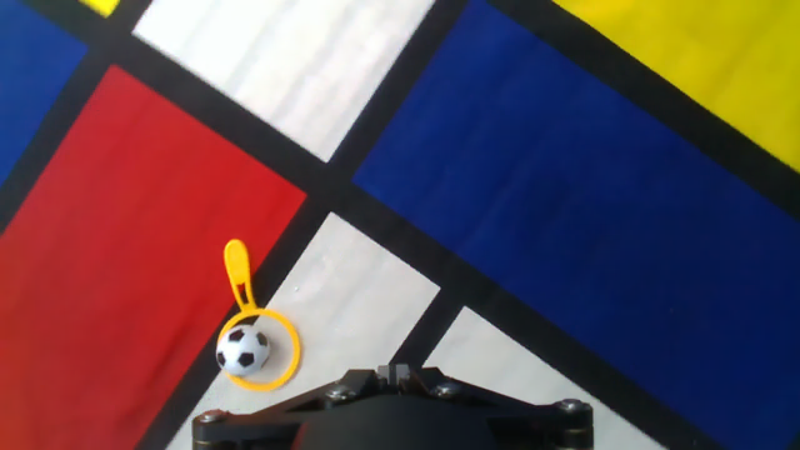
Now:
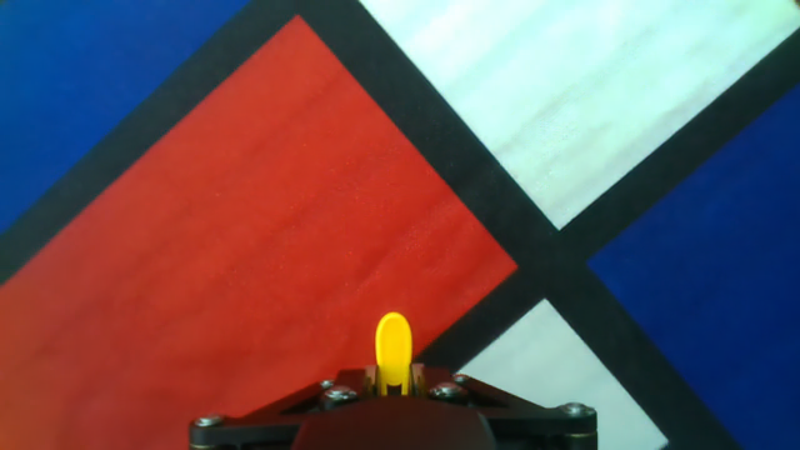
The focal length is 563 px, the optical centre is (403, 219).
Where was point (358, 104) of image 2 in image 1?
[169, 113]
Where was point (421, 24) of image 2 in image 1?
[197, 48]
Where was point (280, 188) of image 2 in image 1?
[132, 183]
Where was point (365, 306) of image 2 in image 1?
[212, 249]
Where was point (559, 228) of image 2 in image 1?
[326, 161]
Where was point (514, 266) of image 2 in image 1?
[304, 195]
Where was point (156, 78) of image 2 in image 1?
[31, 131]
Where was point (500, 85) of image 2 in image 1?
[261, 75]
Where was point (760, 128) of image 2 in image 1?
[440, 59]
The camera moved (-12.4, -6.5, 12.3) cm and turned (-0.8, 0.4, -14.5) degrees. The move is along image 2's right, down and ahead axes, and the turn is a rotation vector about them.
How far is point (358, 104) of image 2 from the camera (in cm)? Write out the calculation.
Same point in image 1: (169, 113)
Lens distortion: small
With the camera's turn undone = (169, 113) rotated by (0.8, -0.4, 14.5) degrees = (199, 48)
Disparity in x = 199 - 358 = -159 px
Pixels from centre = 199 - 403 = -204 px
Depth = (focal length * move right - pixels from centre * move ahead) / disparity = (563 * (-12.4) - (-204) * 12.3) / (-159) = (-6981.2 - (-2509.2)) / (-159) = -4472 / (-159) = 28.1 cm
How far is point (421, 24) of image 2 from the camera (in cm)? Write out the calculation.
Same point in image 1: (197, 48)
Lens distortion: small
With the camera's turn undone = (197, 48) rotated by (0.8, -0.4, 14.5) degrees = (242, -8)
Disparity in x = 242 - 421 = -179 px
Pixels from centre = 242 - 403 = -161 px
Depth = (focal length * move right - pixels from centre * move ahead) / disparity = (563 * (-12.4) - (-161) * 12.3) / (-179) = (-6981.2 - (-1980.3)) / (-179) = -5000.9 / (-179) = 27.9 cm
